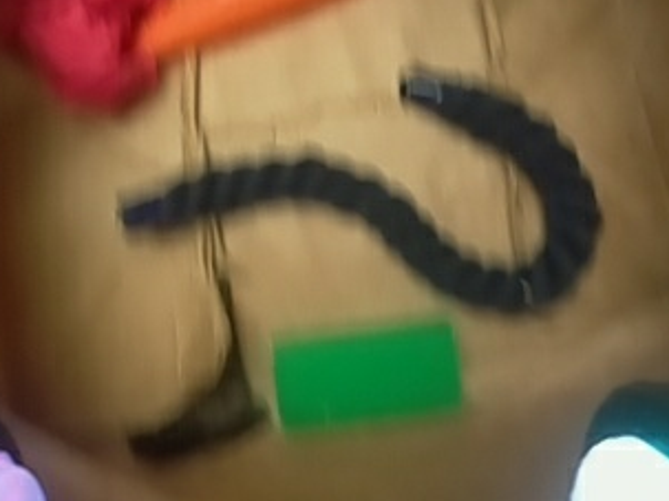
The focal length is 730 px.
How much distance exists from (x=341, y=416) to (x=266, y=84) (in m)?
0.118

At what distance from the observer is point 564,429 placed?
238 millimetres

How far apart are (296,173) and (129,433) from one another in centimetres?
11.0

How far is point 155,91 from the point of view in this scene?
25.4 cm

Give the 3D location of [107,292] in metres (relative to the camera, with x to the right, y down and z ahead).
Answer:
(-0.081, 0.015, 0.258)

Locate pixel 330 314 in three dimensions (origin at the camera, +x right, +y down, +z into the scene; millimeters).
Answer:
(-1, 23, 261)

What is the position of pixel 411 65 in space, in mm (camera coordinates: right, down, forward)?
(28, -66, 257)

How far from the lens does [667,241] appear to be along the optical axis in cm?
26.5

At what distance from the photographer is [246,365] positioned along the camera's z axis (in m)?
0.260

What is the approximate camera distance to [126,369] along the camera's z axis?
25.9 cm

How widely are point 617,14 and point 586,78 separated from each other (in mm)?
26

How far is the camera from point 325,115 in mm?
258

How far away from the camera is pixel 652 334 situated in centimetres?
25.5

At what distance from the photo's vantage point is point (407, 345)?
0.249 meters

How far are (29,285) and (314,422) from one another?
0.113 m

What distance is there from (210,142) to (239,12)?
0.154 feet

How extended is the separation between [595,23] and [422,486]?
17.0cm

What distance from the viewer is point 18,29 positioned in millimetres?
211
